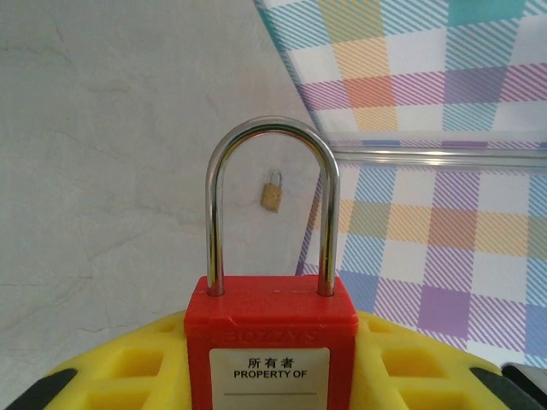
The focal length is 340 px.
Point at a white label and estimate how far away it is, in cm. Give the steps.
Pixel: (251, 379)
Edges: (211, 378), (327, 378)
Size in the image = 327 - 211 = 116 px
True size: about 2.7 cm
Distance = focal length * true size / size in the image = 340 * 2.7 / 116 = 7.9 cm
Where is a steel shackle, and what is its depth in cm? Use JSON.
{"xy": [261, 125], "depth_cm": 7.9}
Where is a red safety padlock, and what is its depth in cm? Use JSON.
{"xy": [272, 339], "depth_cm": 7.4}
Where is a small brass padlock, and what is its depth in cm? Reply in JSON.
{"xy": [270, 201], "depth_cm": 56.7}
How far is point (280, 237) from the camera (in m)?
0.646
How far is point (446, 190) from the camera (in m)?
0.747
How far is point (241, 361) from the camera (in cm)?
7.5
